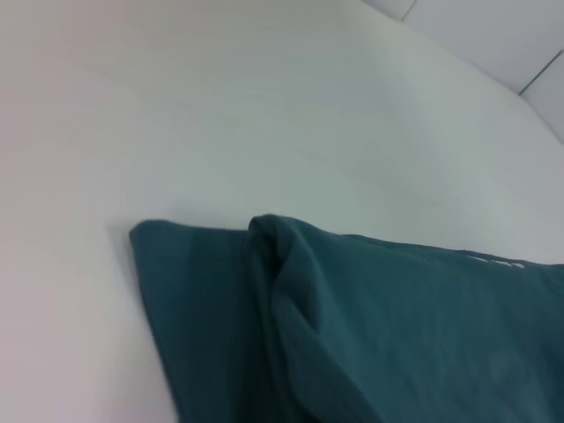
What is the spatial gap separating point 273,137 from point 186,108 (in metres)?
0.080

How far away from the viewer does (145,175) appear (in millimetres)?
320

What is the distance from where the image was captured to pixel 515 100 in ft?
3.746

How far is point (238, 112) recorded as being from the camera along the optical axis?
1.440 ft

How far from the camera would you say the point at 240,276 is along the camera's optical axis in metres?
0.298

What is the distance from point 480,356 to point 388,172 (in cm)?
20.4

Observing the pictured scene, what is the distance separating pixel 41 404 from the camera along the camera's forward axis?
0.652 ft

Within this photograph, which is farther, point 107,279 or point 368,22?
point 368,22

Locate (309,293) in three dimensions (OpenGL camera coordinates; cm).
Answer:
(1.8, -4.1, -28.2)

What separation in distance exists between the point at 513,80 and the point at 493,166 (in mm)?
540

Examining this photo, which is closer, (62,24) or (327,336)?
(327,336)

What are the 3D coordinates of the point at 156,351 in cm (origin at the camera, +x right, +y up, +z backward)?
(-5.4, -6.1, -24.2)

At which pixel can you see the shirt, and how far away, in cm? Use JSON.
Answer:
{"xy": [397, 335], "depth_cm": 33.4}

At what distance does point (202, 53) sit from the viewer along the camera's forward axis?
47.6 cm

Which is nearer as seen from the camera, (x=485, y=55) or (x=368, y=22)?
(x=368, y=22)

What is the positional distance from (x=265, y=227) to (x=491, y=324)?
0.223m

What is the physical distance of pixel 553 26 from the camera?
108.6cm

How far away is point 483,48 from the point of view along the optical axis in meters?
1.096
